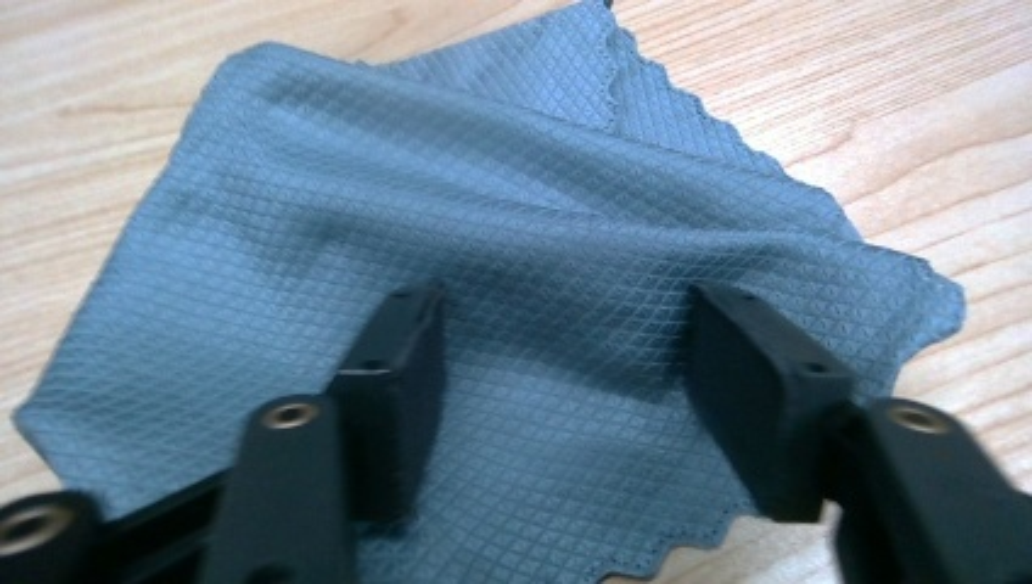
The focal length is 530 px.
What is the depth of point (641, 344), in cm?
9.3
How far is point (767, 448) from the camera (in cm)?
6.9
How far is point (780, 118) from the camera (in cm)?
14.0
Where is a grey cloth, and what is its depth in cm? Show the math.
Location: (502, 166)
Endpoints: (186, 127), (712, 544)
Size in the image = √((712 - 186)² + (544 - 127)²) = 671 px
Real size ≈ 13.3 cm
Depth = focal length × real size / size in the image = 530 × 13.3 / 671 = 10.5 cm
